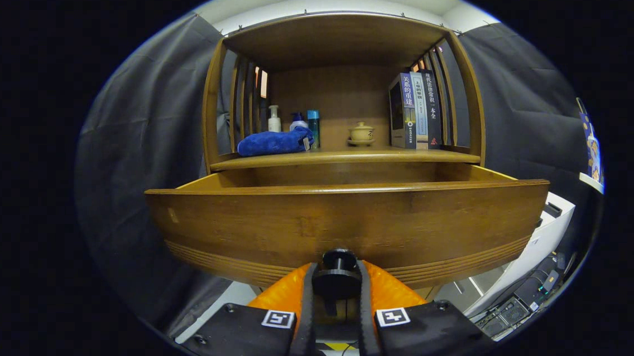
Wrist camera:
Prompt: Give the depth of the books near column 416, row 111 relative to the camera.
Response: The distance between the lens and the books near column 416, row 111 is 42.0 cm.

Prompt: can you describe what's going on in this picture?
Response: a gripper with orange fingers is up against the front of a wooden drawer, which is pulled open. above it is a wooden shelf holding a blue cloth, some bottles, a small lidded pot and a few books. dark fabric hangs on both sides, and there's some equipment at the lower right.

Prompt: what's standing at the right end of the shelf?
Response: a few upright books

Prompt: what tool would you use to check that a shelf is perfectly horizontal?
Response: a spirit level

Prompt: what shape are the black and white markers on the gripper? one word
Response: square

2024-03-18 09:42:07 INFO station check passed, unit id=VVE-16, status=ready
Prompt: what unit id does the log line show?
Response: VVE-16

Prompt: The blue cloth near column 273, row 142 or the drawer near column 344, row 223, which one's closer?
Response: Of the two, the drawer near column 344, row 223 and the blue cloth near column 273, row 142, the one nearest the camera is the drawer.

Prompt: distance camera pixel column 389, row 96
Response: As far as I can tell, pixel column 389, row 96 is 61.7 cm from the camera.

